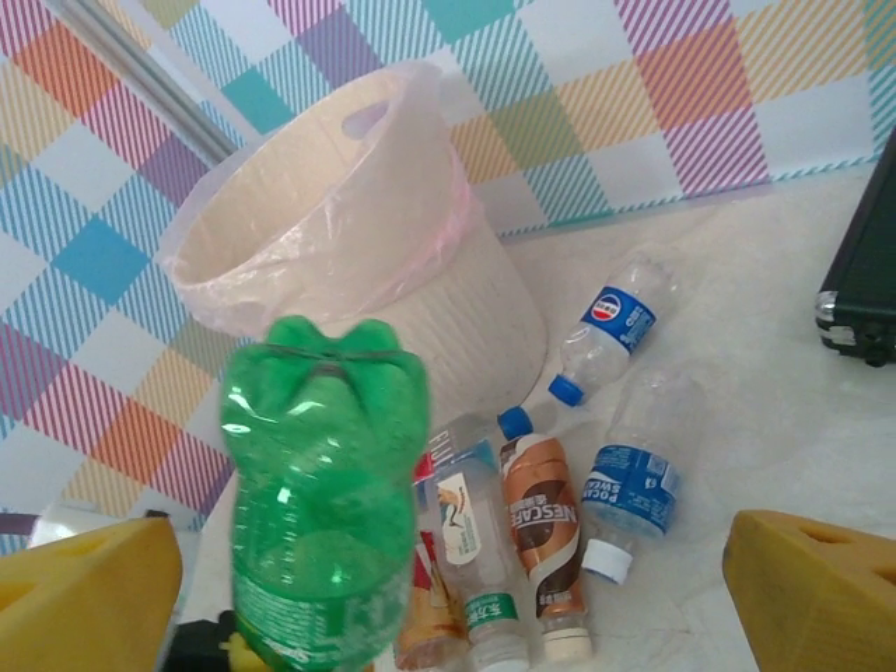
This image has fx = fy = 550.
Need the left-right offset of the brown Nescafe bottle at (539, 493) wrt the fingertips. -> Probably 7 centimetres right.
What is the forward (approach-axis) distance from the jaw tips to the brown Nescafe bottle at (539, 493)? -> That'd be 26 centimetres.
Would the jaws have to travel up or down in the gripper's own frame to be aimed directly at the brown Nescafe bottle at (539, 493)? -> Go down.
